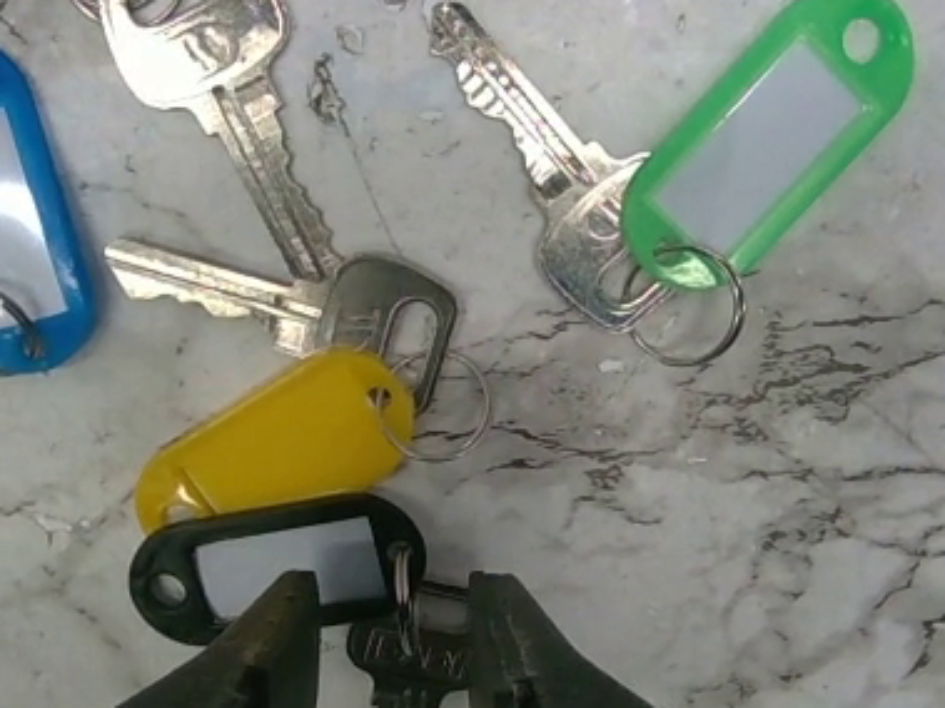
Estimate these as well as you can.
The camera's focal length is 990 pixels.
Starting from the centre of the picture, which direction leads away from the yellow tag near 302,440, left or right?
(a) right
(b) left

(a)

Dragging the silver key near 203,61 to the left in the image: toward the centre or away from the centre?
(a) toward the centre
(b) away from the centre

(b)

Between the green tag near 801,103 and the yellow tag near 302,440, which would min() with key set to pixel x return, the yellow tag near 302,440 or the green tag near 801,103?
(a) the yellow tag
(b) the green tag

(a)

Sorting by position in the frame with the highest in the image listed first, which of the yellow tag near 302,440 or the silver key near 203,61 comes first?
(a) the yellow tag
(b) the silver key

(b)

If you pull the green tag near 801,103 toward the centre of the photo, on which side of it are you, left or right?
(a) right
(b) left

(b)

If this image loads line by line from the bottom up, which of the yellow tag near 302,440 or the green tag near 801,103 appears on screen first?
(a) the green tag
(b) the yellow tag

(b)

